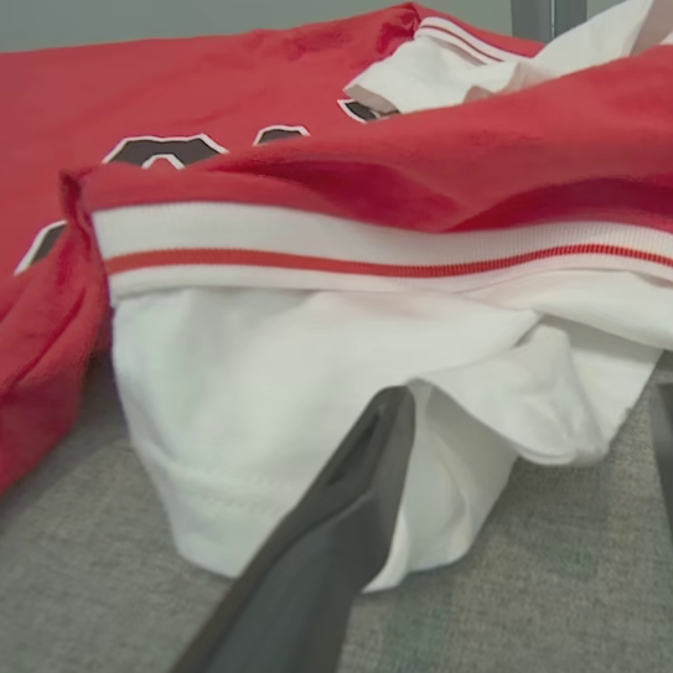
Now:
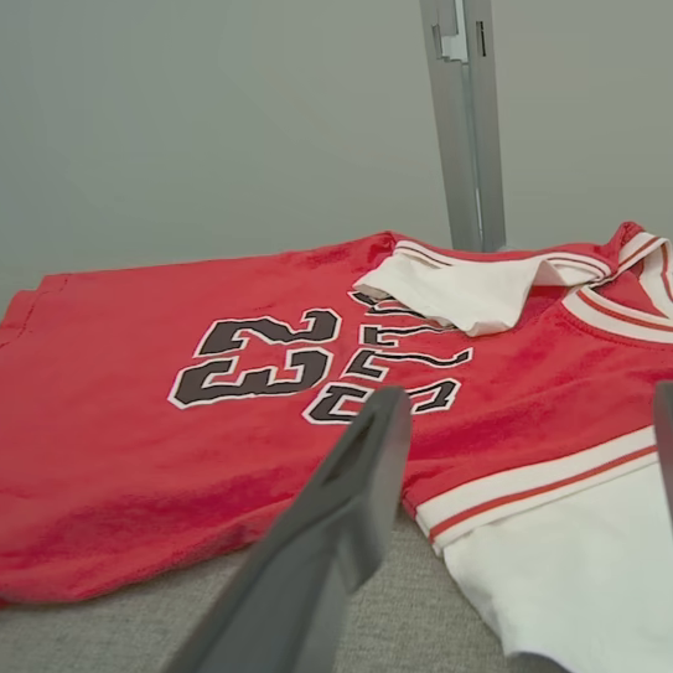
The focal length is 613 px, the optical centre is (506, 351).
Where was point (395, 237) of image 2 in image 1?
[421, 12]
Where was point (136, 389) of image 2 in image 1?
out of view
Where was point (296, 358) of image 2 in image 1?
hidden
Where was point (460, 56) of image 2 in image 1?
out of view
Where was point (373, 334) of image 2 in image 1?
hidden
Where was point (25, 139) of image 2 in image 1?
out of view
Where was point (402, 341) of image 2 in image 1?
hidden
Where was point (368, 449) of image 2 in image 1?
on the gripper
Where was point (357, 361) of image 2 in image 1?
hidden
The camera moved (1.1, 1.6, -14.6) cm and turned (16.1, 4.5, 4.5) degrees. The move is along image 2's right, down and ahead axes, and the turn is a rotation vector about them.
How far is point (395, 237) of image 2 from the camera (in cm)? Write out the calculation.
In image 1: (421, 12)
Lens distortion: small
Corrected for the turn = (421, 12) rotated by (-16.1, -4.5, -4.5) degrees = (365, 217)
Shift in x = 365 - 395 = -30 px
Pixels from centre = 365 - 506 = -141 px
Depth = (focal length * move right - pixels from centre * move ahead) / shift = (613 * 1.1 - (-141) * (-14.6)) / (-30) = (674.3 - 2058.6) / (-30) = -1384.3 / (-30) = 46.1 cm
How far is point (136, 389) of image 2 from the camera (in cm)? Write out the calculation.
In image 1: out of view, so can't triangulate
Depth by eye ≈ 32.3 cm
